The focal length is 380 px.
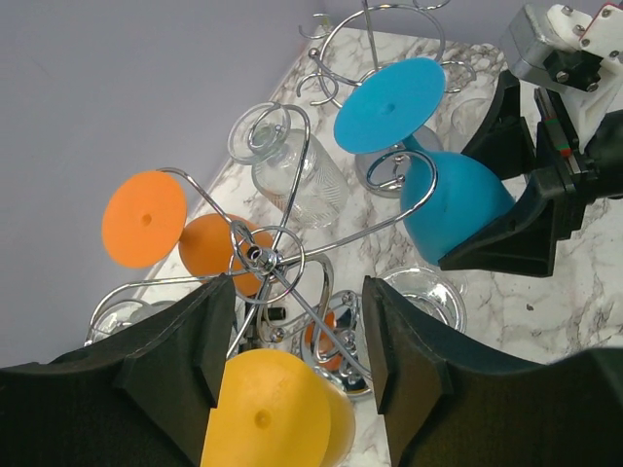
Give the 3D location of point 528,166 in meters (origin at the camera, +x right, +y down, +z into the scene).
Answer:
(0.176, -0.059, 0.312)

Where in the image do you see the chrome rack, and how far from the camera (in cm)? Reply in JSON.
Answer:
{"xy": [261, 259], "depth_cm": 24.8}

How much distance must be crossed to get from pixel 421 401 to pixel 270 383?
6.06 inches

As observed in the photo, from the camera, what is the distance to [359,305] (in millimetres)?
561

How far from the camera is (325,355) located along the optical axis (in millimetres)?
524

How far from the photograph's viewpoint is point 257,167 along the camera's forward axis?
31.6cm

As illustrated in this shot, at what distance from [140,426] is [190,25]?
65.6cm

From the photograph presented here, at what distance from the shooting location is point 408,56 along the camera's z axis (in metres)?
0.744

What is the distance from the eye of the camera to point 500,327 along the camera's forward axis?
19.68 inches

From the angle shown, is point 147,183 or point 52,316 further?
point 52,316

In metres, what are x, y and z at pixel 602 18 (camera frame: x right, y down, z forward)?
(0.136, -0.104, 0.180)

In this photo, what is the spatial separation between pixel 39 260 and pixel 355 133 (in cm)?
50.2

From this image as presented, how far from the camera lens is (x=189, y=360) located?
97mm

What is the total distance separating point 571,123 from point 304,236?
0.447m

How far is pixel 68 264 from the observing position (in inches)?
22.04

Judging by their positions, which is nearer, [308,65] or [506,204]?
[506,204]

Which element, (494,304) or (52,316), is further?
(52,316)

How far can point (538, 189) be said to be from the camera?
0.221 m
